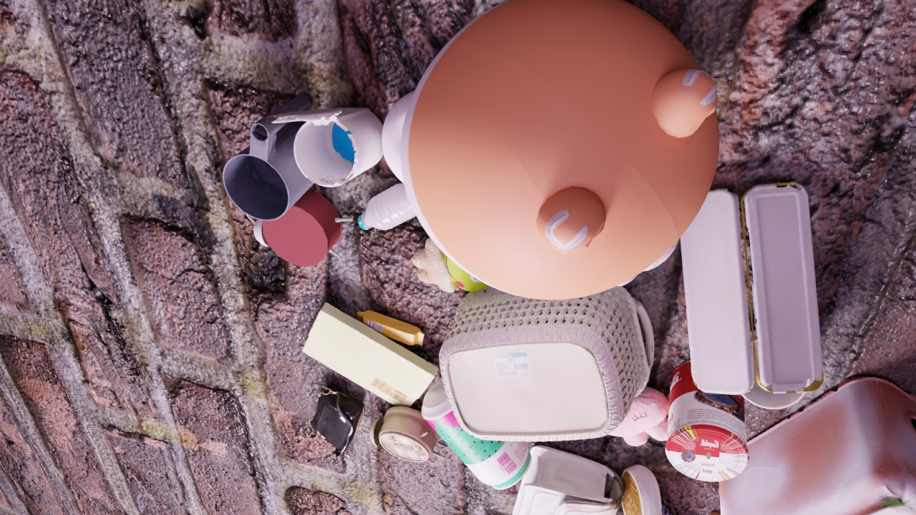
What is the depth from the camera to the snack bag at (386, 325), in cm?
91.7
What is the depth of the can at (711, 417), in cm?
77.3
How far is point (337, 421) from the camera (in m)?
1.017
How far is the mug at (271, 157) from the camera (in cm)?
76.1
